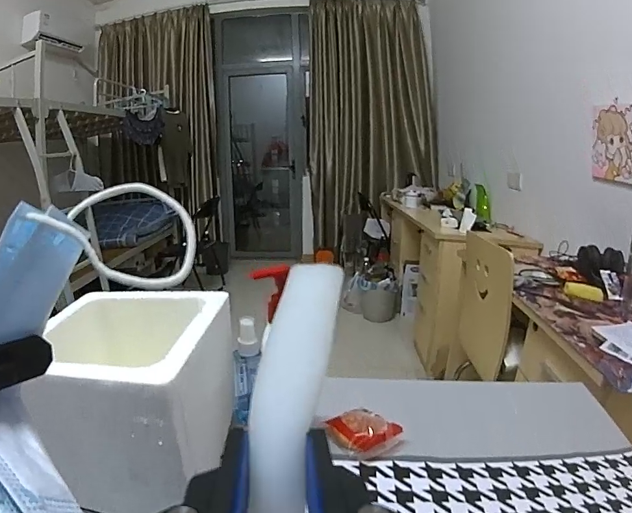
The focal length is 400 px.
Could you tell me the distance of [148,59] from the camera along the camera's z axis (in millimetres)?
3466

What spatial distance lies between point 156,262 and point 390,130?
97.59 inches

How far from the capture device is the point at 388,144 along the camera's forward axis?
366.4cm

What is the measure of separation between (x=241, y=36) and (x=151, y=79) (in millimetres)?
989

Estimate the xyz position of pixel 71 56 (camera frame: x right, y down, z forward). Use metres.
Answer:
(-2.279, -2.141, 3.041)

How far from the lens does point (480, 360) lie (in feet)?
3.759

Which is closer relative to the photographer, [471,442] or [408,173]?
[471,442]

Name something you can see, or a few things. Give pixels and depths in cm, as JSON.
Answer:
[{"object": "small spray bottle", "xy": [247, 350], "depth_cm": 41.8}, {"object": "foam box", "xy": [145, 389], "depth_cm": 23.3}, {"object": "red snack packet", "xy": [363, 430], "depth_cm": 39.2}, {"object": "houndstooth cloth", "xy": [503, 493], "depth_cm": 31.7}, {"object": "white foam strip", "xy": [295, 376], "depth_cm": 12.1}]

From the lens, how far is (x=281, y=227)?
4.061 metres

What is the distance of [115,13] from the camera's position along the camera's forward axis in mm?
3344

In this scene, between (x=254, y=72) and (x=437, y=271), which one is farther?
(x=254, y=72)

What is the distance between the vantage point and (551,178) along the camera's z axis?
166.3 cm

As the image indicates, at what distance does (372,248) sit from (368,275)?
2.033 ft

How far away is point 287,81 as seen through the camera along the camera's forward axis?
372.1cm

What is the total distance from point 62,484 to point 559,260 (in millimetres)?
1580

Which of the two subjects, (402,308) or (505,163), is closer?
(505,163)

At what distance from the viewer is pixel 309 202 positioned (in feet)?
12.900

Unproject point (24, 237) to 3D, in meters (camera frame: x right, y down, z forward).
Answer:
(-0.106, -0.013, 0.119)
